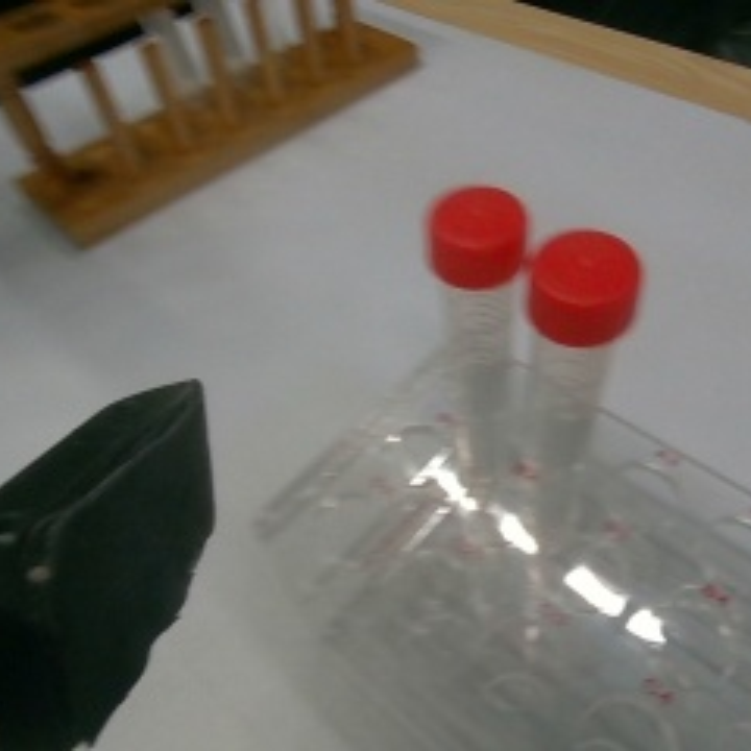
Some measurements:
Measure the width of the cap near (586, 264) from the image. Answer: 1.8 centimetres.
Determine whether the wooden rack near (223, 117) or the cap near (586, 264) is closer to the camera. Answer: The cap.
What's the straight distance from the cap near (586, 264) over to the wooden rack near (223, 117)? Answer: 31.0 centimetres.
